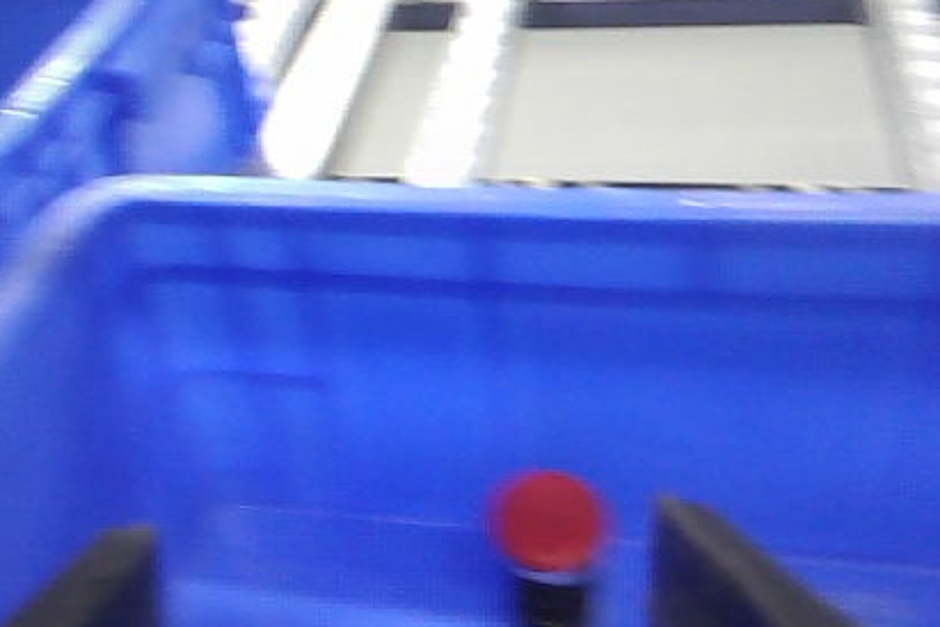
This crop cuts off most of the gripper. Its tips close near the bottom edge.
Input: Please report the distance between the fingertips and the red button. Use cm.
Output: 26.1cm
